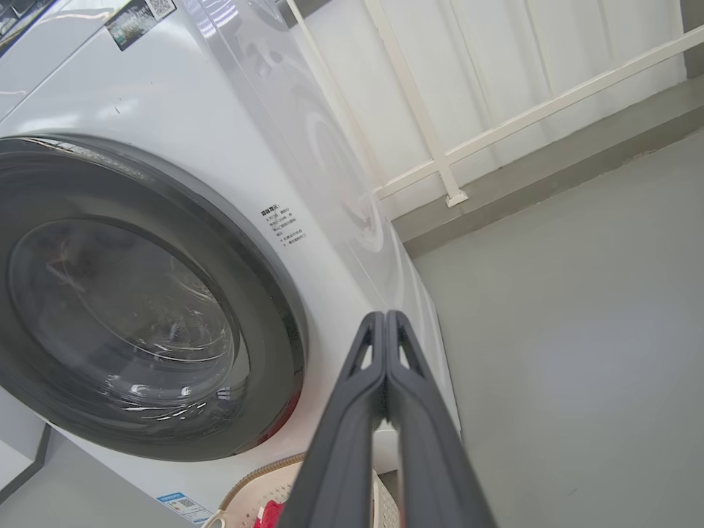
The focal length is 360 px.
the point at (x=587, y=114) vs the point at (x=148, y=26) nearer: point at (x=148, y=26)
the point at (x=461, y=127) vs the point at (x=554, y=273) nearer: point at (x=554, y=273)
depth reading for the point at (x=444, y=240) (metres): 1.3
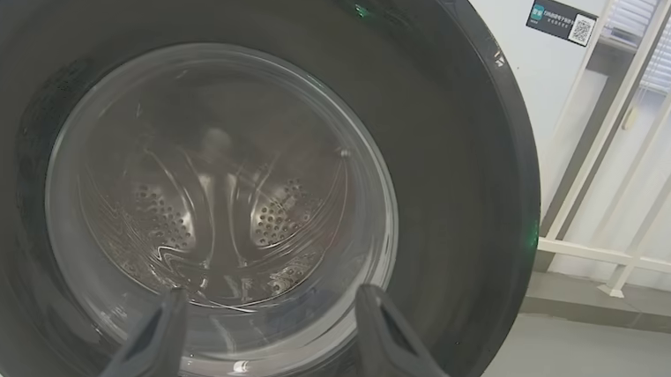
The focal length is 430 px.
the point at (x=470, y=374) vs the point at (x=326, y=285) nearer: point at (x=470, y=374)
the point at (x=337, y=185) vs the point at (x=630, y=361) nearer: point at (x=337, y=185)
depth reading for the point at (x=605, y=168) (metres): 1.8
